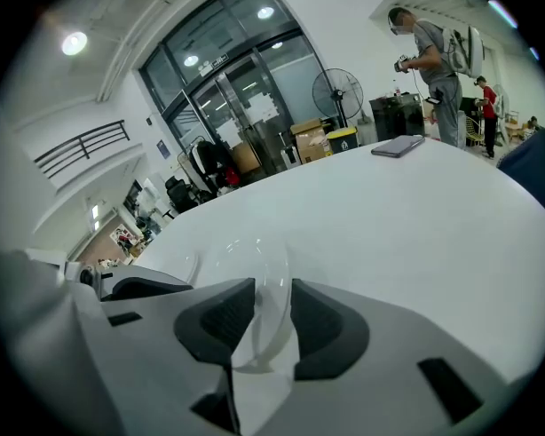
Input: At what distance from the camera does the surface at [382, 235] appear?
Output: Depth: 0.126 m.
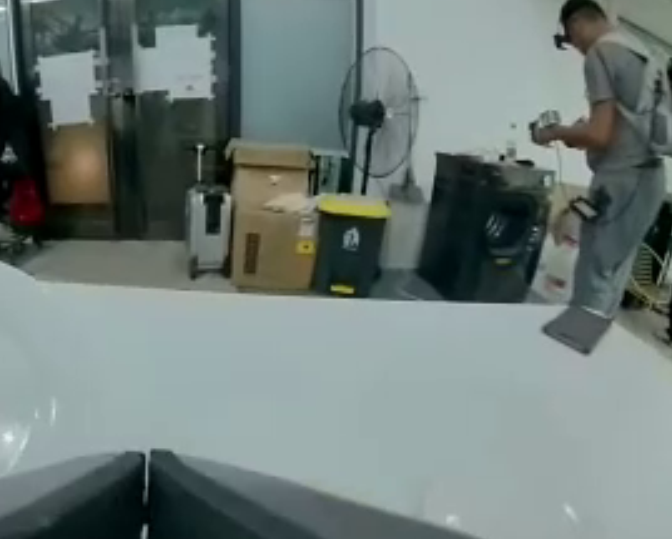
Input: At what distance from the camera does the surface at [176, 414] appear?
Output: Depth: 0.298 m.
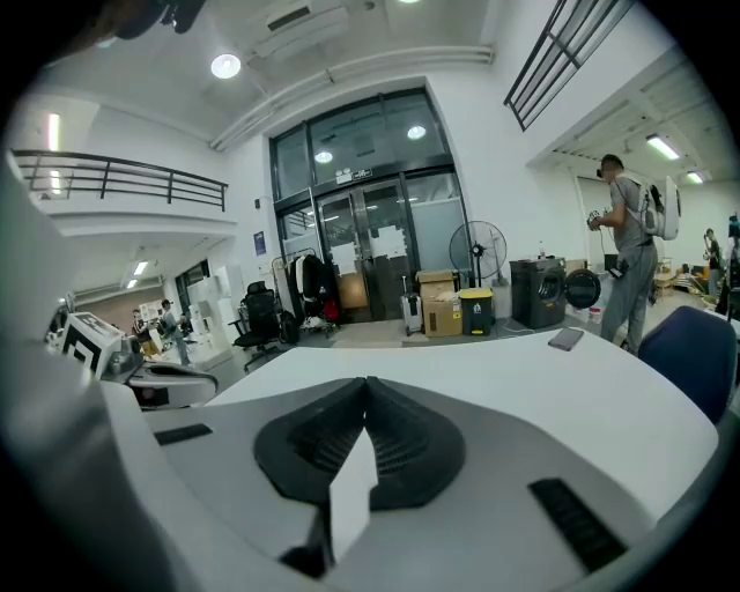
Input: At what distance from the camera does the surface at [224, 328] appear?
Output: Depth: 3.217 m.
